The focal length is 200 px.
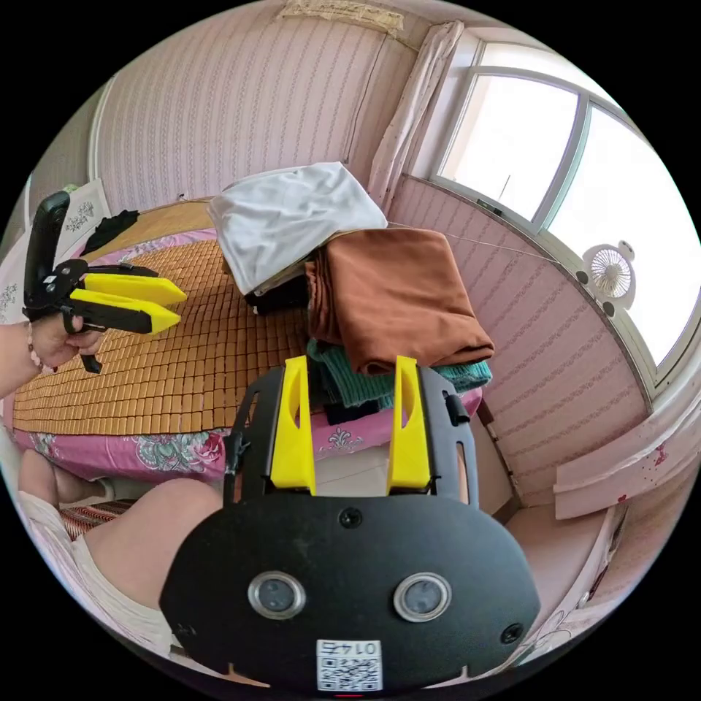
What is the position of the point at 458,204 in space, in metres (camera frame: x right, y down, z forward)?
(0.692, -0.990, 0.995)

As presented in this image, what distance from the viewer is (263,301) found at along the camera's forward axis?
0.468 m

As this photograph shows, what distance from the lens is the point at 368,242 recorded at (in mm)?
335

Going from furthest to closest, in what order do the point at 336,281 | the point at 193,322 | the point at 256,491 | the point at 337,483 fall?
the point at 337,483 > the point at 193,322 > the point at 336,281 > the point at 256,491

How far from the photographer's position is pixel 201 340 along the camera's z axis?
401 millimetres

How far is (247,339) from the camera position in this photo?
1.427 feet

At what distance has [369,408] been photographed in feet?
1.237

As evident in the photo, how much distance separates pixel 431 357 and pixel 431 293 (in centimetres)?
13.1

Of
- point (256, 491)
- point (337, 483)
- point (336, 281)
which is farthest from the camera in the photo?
point (337, 483)

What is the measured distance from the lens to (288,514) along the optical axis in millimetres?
44

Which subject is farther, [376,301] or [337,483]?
[337,483]

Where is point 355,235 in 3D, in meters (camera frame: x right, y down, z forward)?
(0.007, -0.220, 0.331)

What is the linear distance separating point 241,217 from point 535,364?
4.106 feet

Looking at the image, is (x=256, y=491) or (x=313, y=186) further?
(x=313, y=186)

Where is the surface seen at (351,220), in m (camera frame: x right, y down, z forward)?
(-0.001, -0.256, 0.331)

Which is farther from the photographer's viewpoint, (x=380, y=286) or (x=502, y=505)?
(x=502, y=505)

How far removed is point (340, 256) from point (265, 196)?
0.683 feet

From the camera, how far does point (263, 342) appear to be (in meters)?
0.439

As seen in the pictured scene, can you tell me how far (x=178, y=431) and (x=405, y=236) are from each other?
560 millimetres

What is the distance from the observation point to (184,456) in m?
0.272

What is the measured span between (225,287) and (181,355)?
26.2 cm

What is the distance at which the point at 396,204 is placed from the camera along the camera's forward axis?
4.916 feet

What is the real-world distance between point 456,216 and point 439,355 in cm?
133.6
